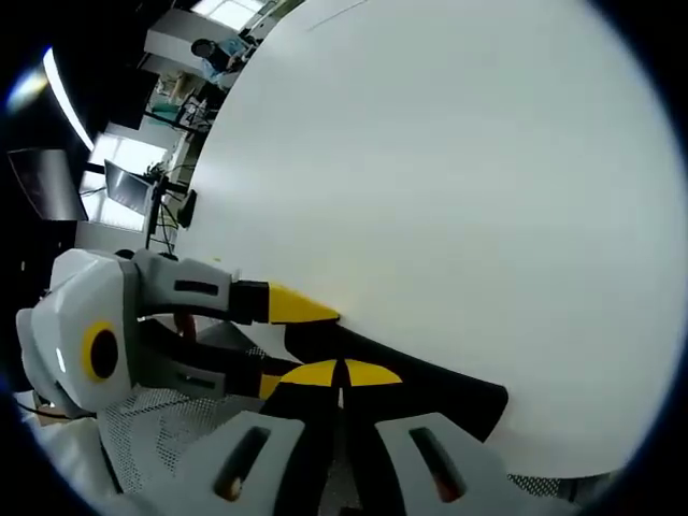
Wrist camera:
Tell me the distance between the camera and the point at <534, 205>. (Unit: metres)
0.091
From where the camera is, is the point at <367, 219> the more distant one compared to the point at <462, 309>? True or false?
true
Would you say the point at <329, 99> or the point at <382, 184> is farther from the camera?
point at <329, 99>
